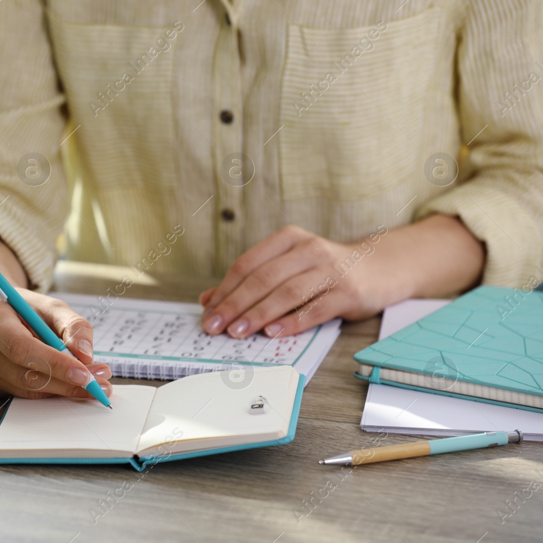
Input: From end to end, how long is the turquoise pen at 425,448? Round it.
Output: 12cm
